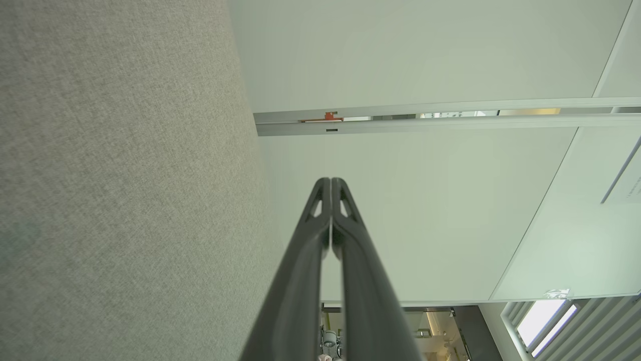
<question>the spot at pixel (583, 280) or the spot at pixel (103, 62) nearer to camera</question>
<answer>The spot at pixel (103, 62).</answer>
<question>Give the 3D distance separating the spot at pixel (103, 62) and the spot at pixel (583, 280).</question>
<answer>67.1 inches.</answer>
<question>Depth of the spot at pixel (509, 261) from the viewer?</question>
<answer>39.7 inches.</answer>
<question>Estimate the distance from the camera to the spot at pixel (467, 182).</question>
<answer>32.2 inches.</answer>
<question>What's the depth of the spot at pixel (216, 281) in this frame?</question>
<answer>10.4 inches.</answer>
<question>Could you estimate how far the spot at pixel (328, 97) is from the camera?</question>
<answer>27.5 inches.</answer>
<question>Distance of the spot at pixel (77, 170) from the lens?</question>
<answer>5.2 inches.</answer>
